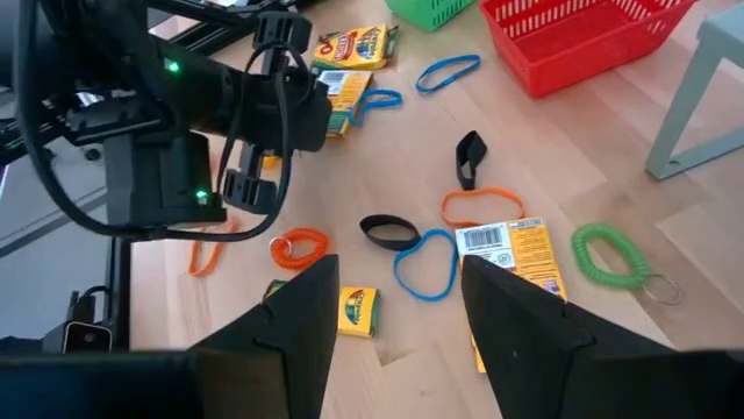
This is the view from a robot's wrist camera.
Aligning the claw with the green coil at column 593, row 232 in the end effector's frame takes 16 centimeters right and 6 centimeters down.
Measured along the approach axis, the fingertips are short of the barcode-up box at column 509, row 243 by 17 centimeters.
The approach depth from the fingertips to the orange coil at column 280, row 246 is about 24 centimeters.
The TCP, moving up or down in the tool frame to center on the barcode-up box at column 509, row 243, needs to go 8 centimeters down.
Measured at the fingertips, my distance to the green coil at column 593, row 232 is 25 centimeters.
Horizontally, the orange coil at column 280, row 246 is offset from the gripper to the left.
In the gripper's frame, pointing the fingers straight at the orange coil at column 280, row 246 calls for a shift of 10 centimeters left and 11 centimeters down.
